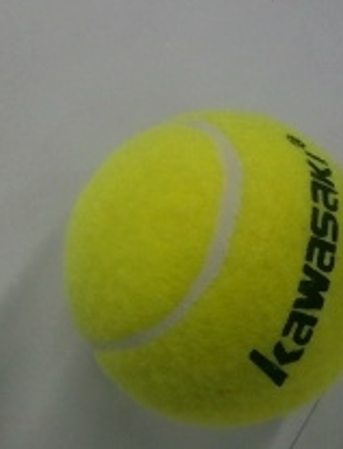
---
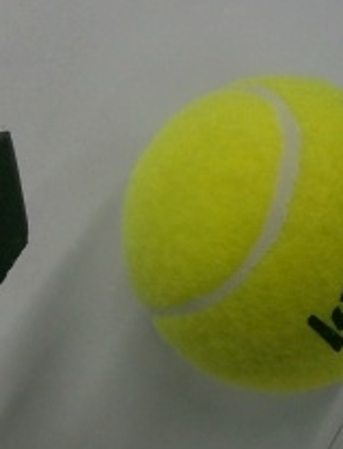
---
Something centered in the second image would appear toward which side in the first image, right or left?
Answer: Left
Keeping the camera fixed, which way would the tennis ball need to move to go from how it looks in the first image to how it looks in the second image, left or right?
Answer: Right
